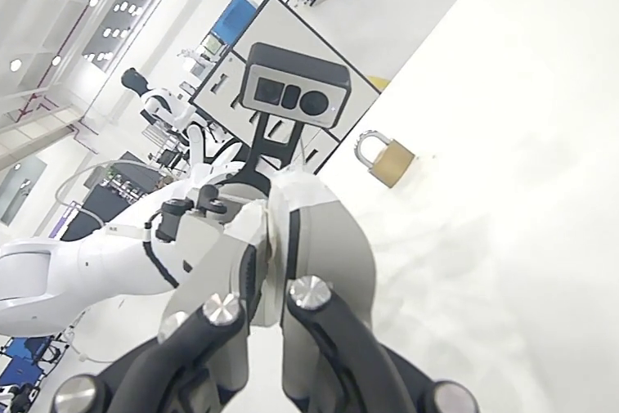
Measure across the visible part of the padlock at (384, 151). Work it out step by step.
Real span ~ 4.0 cm
Opposite edges: (369, 171), (393, 140)
Apparent span = sqrt((393 - 369)**2 + (171 - 140)**2) = 39 px
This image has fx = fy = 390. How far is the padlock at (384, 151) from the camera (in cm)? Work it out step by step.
Depth = focal length * real span / apparent span = 390 * 4.0 / 39 = 40.0 cm
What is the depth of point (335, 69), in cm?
24.6
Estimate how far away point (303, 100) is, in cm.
24.5
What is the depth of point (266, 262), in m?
0.12
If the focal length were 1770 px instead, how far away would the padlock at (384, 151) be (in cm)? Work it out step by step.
Depth = focal length * real span / apparent span = 1770 * 4.0 / 39 = 181.5 cm
